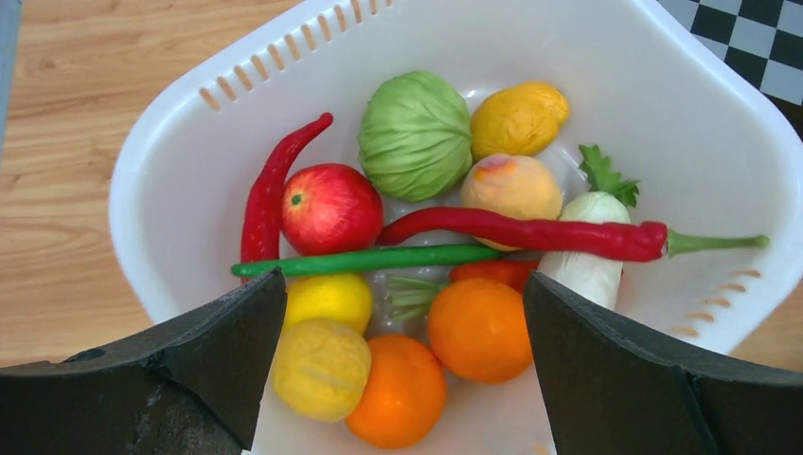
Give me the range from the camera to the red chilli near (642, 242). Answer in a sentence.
That's 24.5 centimeters.
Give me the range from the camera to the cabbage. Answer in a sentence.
That's 28.2 centimeters.
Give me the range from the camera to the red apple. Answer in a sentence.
That's 28.6 centimeters.
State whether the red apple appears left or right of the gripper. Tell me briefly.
Looks like left.
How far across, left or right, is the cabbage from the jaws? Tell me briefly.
Probably 0.6 centimeters to the right.
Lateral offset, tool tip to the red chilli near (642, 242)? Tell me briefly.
Something like 14.2 centimeters to the right.
